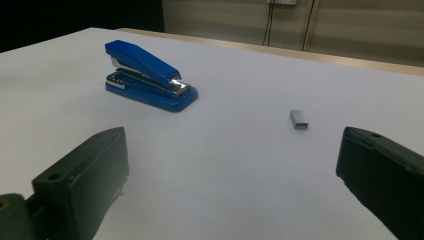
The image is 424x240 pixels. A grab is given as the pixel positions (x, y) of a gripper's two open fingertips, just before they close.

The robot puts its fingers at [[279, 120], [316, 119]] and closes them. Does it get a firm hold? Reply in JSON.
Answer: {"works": true}

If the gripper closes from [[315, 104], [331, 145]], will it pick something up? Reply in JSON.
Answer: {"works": false, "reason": "misses"}

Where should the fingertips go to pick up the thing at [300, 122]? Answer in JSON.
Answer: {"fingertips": [[282, 120], [313, 119]]}

